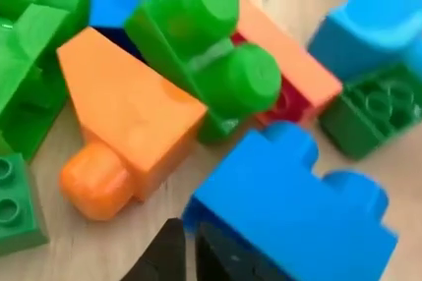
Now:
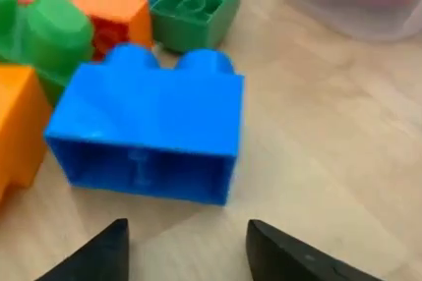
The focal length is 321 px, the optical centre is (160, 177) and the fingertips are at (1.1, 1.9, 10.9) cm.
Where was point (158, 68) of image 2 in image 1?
[313, 170]
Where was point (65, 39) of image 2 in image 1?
[250, 98]
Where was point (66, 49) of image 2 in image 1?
[245, 106]
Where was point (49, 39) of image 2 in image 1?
[236, 92]
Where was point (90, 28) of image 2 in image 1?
[277, 96]
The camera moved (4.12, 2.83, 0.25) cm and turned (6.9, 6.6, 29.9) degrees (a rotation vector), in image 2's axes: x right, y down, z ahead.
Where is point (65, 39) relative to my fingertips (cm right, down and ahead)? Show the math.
Match in image 1: (250, 98)
Lens distortion: small
Corrected for the turn = (250, 98) rotated by (-6.9, -6.6, -29.9) degrees = (172, 114)
Disparity in x = 172 - 65 = 107 px
Pixels from centre = 172 - 160 = 12 px
Depth = (focal length * move right - pixels from centre * move ahead) / disparity = (321 * 4.12 - 12 * 0.25) / 107 = (1322.52 - 3) / 107 = 1319.52 / 107 = 12.3 cm
Right of the camera = (x - centre x) * depth / focal length = (65 - 160) * 12.3 / 321 = -3.6 cm
Down from the camera = (y - centre y) * depth / focal length = (39 - 177) * 12.3 / 321 = -5.3 cm
Offset = (right, down, depth) - fingertips = (-3.6, -5.3, 12.3) - (1.1, 1.9, 10.9) = (-4.7, -7.2, 1.4) cm
Between the fingers? no
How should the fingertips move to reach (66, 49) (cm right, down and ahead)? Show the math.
Match in image 1: (245, 106)
Lens distortion: small
Corrected for the turn = (245, 106) rotated by (-6.9, -6.6, -29.9) degrees = (172, 123)
Disparity in x = 172 - 66 = 106 px
Pixels from centre = 172 - 160 = 12 px
Depth = (focal length * move right - pixels from centre * move ahead) / disparity = (321 * 4.12 - 12 * 0.25) / 106 = (1322.52 - 3) / 106 = 1319.52 / 106 = 12.4 cm
Right of the camera = (x - centre x) * depth / focal length = (66 - 160) * 12.4 / 321 = -3.6 cm
Down from the camera = (y - centre y) * depth / focal length = (49 - 177) * 12.4 / 321 = -4.9 cm
Offset = (right, down, depth) - fingertips = (-3.6, -4.9, 12.4) - (1.1, 1.9, 10.9) = (-4.7, -6.8, 1.5) cm
Between the fingers? no
